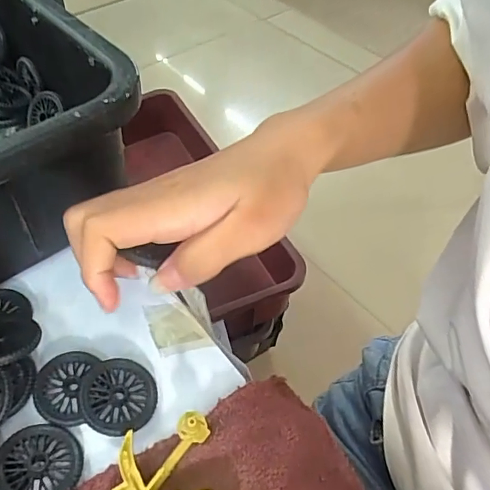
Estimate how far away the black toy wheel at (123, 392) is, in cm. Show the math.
Endpoints: (79, 399), (157, 399)
True span ≈ 4.0 cm
Span in pixels = 157 − 79 = 78 px
Focal length ≈ 480 px
Distance from the camera = focal length × true span / span in pixels = 480 × 4.0 / 78 = 24.6 cm
